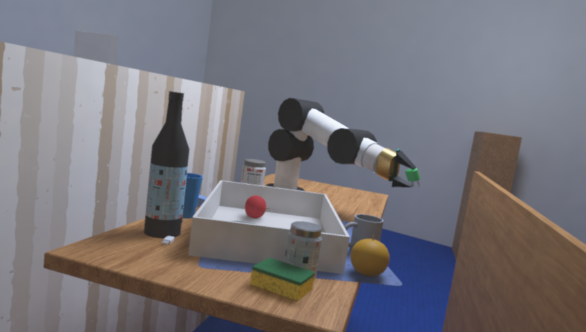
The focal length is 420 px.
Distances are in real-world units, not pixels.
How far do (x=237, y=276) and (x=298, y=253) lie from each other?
114 mm

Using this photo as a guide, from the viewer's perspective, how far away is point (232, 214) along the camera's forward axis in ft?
3.69

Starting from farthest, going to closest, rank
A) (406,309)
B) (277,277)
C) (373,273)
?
(406,309) > (373,273) > (277,277)

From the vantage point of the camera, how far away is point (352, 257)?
2.684 ft

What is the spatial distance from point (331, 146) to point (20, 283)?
0.84 meters

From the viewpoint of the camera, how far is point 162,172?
0.85 m

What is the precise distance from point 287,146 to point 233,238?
59.4 centimetres

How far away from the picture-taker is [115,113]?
3.669 ft

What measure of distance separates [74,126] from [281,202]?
1.830 ft

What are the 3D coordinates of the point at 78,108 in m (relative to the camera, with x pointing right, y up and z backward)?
(-0.503, 0.134, -0.992)

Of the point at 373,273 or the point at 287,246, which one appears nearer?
the point at 287,246

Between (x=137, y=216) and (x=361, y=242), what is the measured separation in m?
0.77

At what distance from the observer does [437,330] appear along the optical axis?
7.035 ft

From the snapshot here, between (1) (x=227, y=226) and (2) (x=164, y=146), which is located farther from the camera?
(2) (x=164, y=146)

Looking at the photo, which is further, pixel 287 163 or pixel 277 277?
pixel 287 163

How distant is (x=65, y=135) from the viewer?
3.180 ft

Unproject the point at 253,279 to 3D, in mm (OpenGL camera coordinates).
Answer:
(-66, -189, -707)

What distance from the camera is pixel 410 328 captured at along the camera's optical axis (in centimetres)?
212.5

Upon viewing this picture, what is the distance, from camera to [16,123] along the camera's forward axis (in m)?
0.84

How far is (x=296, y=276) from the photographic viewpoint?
0.69 metres

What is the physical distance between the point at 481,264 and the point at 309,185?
0.72 meters

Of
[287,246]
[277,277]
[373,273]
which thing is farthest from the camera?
[373,273]

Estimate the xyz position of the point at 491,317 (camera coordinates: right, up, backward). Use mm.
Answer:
(491, -375, -1046)
